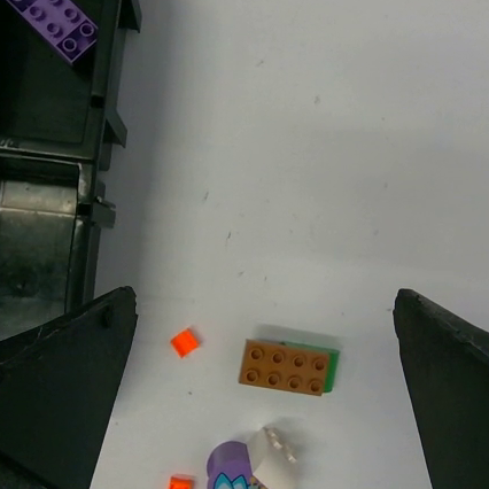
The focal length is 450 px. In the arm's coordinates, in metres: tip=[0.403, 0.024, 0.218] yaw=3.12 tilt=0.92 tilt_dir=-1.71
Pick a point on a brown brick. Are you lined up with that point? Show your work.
Brown brick: pixel (289, 366)
Going straight down, the gripper lands at: (231, 274)
Gap right in the picture ≈ 0.042 m
Gap up in the picture ≈ -0.067 m
Picture right, in the arm's axes = (cos(yaw), sin(yaw)) = (cos(3.12), sin(3.12)) = (-1.000, 0.022)
Picture up, in the arm's axes = (-sin(yaw), cos(yaw)) = (-0.022, -1.000)
Move = gap right * picture right + gap up * picture up = 0.042 * (-1.000, 0.022) + (-0.067) * (-0.022, -1.000) = (-0.041, 0.068) m
New position = tip + move = (0.403, 0.024) + (-0.041, 0.068) = (0.362, 0.092) m
Distance to move = sqrt((-0.041)^2 + 0.068^2) = 0.079 m
Lined up (within 0.02 m)? 0.079 >= 0.02, so no
